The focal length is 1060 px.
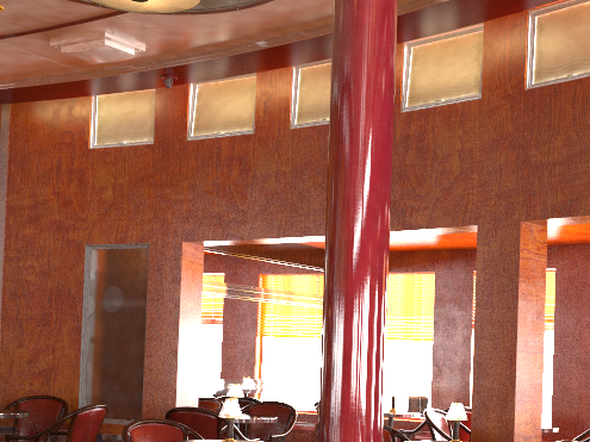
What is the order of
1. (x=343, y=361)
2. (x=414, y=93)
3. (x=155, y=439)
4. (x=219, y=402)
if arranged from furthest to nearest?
1. (x=219, y=402)
2. (x=414, y=93)
3. (x=155, y=439)
4. (x=343, y=361)

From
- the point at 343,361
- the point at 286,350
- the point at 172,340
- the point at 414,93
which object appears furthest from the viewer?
the point at 286,350

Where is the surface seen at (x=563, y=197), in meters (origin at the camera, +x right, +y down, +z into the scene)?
(1.54, -0.14, 6.03)

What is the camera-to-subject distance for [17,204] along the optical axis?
29.9 ft

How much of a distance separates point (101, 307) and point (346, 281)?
566 cm

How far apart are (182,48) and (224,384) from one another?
300 centimetres

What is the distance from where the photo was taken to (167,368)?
816 cm

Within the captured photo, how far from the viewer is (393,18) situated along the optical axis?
342 centimetres

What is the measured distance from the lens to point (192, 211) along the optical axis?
26.9 feet

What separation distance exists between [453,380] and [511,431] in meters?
3.62

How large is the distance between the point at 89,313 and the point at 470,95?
3754mm

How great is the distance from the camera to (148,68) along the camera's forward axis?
7.54 meters

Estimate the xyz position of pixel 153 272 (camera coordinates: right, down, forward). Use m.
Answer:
(-1.11, 0.41, 8.35)

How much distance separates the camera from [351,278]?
3.26 meters

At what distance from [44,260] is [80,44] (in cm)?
246

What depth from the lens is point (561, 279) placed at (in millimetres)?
9131

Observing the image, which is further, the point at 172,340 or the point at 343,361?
the point at 172,340

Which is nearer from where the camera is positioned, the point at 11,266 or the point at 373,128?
the point at 373,128

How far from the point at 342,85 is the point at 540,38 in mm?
3339

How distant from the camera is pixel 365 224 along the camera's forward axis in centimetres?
328

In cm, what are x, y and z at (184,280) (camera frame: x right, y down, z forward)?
(-86, 46, 822)

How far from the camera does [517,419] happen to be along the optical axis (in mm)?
6122

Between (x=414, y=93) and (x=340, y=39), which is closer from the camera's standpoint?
(x=340, y=39)
